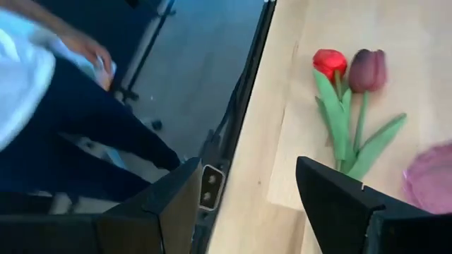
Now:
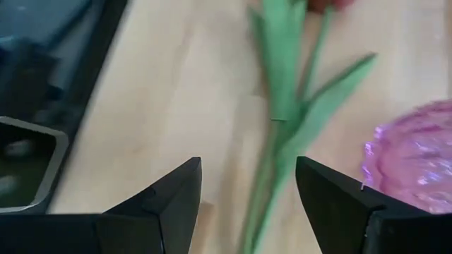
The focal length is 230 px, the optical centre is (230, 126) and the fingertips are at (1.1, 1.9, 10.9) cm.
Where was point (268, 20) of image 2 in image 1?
[326, 104]
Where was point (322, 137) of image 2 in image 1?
[373, 171]
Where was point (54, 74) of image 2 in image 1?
[219, 143]
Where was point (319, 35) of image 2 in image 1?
[364, 106]
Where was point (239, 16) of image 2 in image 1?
[312, 101]
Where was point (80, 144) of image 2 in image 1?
[229, 183]
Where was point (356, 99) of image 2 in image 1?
[396, 144]
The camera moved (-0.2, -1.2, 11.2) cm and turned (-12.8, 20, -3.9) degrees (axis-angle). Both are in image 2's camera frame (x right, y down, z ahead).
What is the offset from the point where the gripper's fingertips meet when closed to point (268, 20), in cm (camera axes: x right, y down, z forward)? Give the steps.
In image 1: (326, 104)
Lens distortion: small
Corrected for the turn = (326, 104) rotated by (12.8, -20, 3.9) degrees = (245, 57)
Shift in y = 57 - 20 = 37 px
Pixels from centre = 57 - 126 = -69 px
Depth = (focal length * move down - pixels from centre * move ahead) / shift = (230 * (-1.2) - (-69) * 11.2) / 37 = (-276 - (-772.8)) / 37 = 496.8 / 37 = 13.4 cm
Right of the camera = (x - centre x) * depth / focal length = (268 - 230) * 13.4 / 230 = 2.2 cm
Down from the camera = (y - centre y) * depth / focal length = (20 - 126) * 13.4 / 230 = -6.2 cm
Offset = (right, down, depth) - fingertips = (2.2, -6.2, 13.4) - (1.1, 1.9, 10.9) = (1.1, -8.1, 2.5) cm
Between the fingers? no
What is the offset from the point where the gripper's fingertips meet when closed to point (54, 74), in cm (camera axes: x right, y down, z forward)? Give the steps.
In image 1: (219, 143)
Lens distortion: small
Corrected for the turn = (219, 143) rotated by (12.8, -20, 3.9) degrees = (133, 86)
Shift in x = 133 - 54 = 79 px
Pixels from centre = 133 - 230 = -97 px
Depth = (focal length * move right - pixels from centre * move ahead) / shift = (230 * (-0.2) - (-97) * 11.2) / 79 = (-46 - (-1086.4)) / 79 = 1040.4 / 79 = 13.2 cm
Right of the camera ~ -10.2 cm
Down from the camera ~ -3.1 cm
Offset = (right, down, depth) - fingertips = (-10.2, -3.1, 13.2) - (1.1, 1.9, 10.9) = (-11.3, -5.0, 2.3) cm
Between the fingers? no
